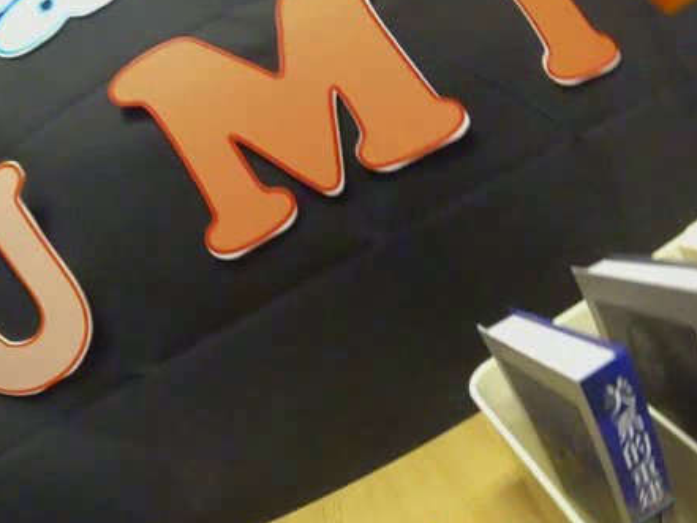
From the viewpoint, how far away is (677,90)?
692 mm

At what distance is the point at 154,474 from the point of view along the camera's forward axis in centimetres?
65.8

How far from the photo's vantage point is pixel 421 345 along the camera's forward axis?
2.232ft

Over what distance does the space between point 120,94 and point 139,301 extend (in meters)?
0.319

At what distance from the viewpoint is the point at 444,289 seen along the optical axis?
26.51 inches

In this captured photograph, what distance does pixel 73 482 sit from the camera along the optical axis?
64.5cm

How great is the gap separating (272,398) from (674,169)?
0.752 meters

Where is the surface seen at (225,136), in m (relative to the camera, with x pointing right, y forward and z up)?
(-0.150, 0.606, 0.182)

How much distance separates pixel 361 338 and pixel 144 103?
456 mm

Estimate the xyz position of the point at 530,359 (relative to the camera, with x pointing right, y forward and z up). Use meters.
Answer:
(0.107, 0.276, -0.061)

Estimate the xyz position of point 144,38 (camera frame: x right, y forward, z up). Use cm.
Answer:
(-26.7, 60.2, 36.3)

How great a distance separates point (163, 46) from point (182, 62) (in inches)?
1.72

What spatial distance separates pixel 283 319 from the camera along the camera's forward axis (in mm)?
648

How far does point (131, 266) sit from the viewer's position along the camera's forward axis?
61.2cm

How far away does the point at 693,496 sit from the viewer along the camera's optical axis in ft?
0.785

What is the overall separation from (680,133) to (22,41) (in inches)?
40.93

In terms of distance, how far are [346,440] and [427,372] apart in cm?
16.1

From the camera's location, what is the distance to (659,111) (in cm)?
68.8
